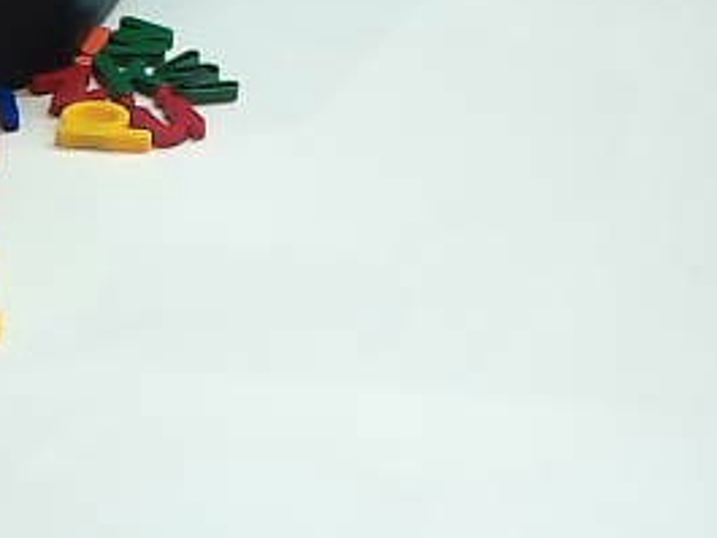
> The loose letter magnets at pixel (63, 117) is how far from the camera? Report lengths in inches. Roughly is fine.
About 16 in.
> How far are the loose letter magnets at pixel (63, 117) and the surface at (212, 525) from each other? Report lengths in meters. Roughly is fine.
About 0.18 m.
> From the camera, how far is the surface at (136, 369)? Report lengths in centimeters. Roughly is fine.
About 32 cm.
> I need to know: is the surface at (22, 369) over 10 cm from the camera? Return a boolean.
True
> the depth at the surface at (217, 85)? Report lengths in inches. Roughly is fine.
About 17 in.
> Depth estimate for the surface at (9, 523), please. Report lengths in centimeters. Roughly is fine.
About 28 cm.
